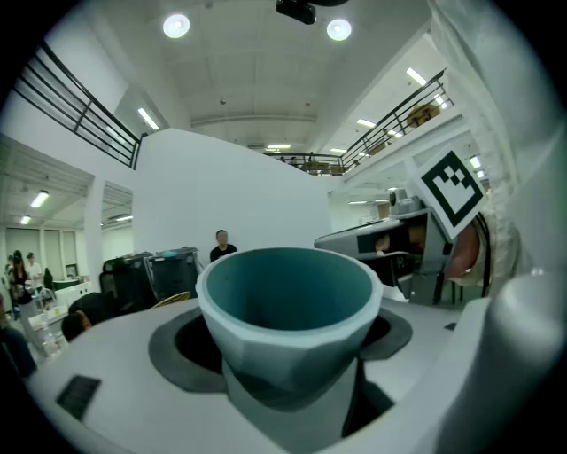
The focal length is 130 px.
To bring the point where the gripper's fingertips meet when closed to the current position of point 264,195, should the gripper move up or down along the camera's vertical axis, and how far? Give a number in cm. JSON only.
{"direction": "up", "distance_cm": 63.1}

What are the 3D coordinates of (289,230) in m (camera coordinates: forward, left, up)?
(2.422, -0.098, -0.061)

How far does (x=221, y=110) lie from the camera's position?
401.4 cm

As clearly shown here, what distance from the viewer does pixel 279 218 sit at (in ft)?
7.835

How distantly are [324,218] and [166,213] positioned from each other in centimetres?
292.7

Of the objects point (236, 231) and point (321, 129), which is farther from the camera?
point (321, 129)

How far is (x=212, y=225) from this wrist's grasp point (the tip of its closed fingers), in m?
2.271

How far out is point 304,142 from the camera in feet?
21.940

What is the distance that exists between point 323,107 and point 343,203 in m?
4.327

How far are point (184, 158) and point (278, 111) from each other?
478.3 centimetres

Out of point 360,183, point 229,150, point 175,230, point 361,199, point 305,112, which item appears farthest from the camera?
point 361,199

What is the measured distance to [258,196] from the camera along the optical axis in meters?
2.307

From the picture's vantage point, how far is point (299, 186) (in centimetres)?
255.7

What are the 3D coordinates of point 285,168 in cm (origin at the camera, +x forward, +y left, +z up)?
(250.7, -3.6, 116.1)

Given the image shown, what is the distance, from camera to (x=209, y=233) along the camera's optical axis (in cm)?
202.1

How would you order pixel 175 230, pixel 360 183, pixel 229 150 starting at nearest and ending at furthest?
1. pixel 175 230
2. pixel 229 150
3. pixel 360 183

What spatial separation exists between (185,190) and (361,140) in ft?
16.414

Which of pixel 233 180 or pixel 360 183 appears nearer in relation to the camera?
pixel 233 180

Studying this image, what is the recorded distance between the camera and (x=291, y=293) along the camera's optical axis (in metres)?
0.092

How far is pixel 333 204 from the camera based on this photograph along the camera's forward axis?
5891 millimetres

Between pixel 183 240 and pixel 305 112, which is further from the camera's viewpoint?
pixel 305 112

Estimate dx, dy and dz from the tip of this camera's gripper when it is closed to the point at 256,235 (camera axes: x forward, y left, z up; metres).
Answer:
(2.137, 0.476, -0.079)

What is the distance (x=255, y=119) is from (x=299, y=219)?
17.575ft

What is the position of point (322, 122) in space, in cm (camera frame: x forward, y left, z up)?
(473.1, -162.7, 448.3)

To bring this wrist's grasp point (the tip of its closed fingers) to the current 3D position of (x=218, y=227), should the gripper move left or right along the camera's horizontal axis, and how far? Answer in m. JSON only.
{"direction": "left", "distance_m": 1.087}

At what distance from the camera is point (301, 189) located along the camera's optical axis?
256.6 centimetres

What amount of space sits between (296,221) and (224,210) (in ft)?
4.224
